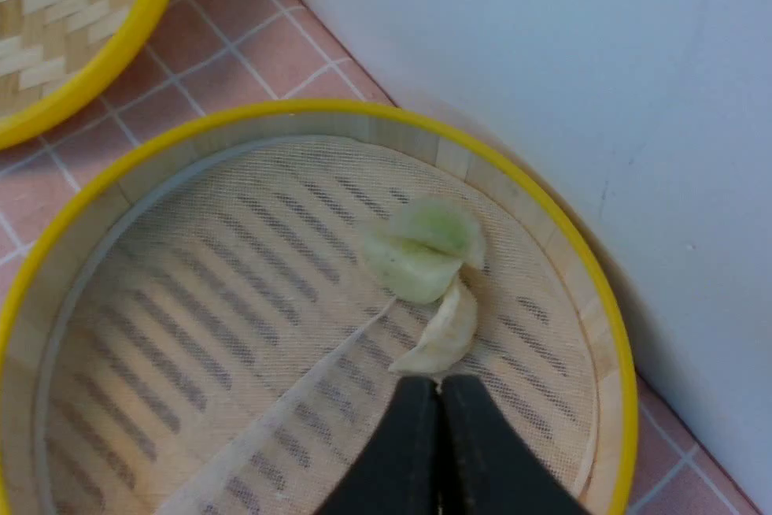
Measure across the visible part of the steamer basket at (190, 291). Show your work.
Physical size ≈ 24.7 cm
Opposite edges: (4, 307), (616, 307)
Size in pixels = 616 - 4 = 612 px
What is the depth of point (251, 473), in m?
0.30
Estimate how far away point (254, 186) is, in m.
0.34
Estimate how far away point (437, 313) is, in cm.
32.9
